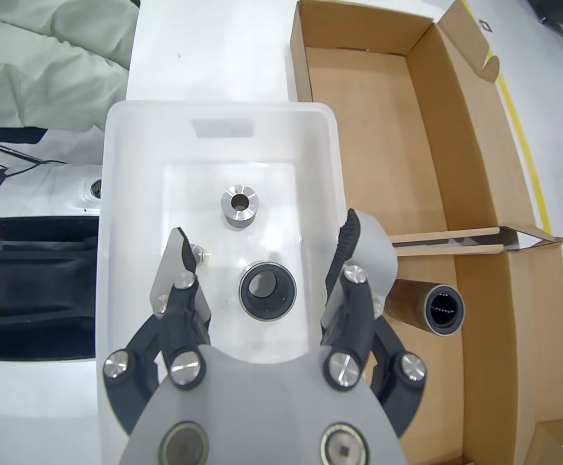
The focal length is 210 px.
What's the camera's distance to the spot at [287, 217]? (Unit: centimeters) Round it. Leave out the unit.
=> 27
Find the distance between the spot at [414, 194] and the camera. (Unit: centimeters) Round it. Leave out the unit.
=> 30
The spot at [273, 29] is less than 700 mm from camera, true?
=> Yep.
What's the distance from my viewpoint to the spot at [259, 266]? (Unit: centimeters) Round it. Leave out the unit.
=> 19
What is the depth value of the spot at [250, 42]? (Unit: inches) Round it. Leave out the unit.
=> 12
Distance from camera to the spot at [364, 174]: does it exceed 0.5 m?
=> Nope.
